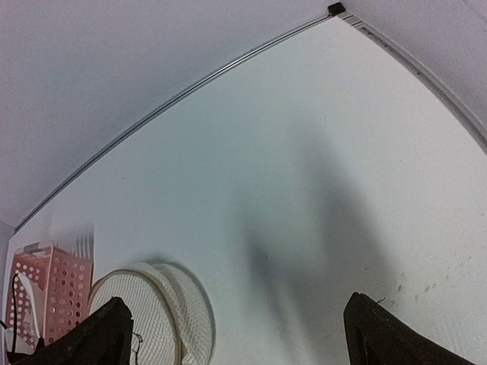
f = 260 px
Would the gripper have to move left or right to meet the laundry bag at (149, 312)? left
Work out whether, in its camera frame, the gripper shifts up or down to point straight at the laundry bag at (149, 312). down
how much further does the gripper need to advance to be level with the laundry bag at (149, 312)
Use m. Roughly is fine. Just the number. 0.10
